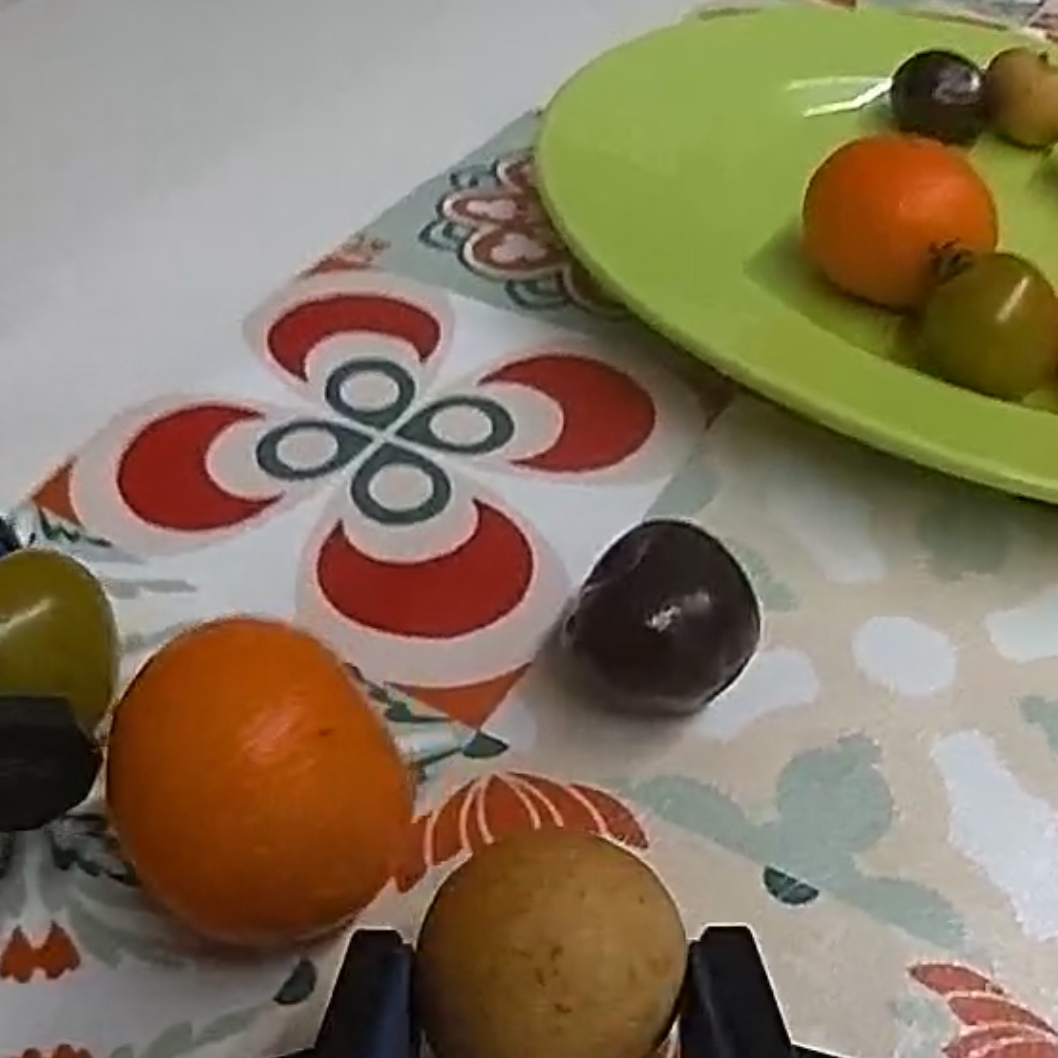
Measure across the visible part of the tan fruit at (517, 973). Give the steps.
True size ≈ 2.6 cm
Endpoints: (417, 973), (684, 973)
Apparent size = 684 - 417 = 267 px
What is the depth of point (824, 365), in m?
0.20
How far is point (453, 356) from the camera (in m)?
0.23
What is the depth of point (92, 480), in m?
0.20
